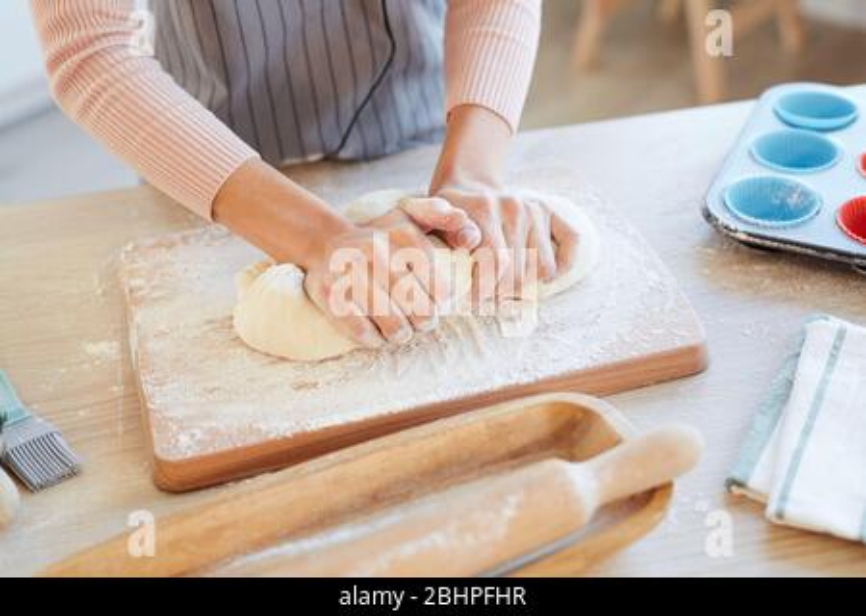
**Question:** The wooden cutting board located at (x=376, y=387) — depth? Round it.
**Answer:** About 40in.

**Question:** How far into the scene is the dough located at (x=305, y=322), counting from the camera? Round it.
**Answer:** About 41in.

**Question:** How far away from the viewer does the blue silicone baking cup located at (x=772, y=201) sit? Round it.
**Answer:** About 45in.

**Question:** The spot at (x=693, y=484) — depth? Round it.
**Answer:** About 38in.

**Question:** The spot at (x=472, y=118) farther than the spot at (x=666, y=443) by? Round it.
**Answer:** About 10in.

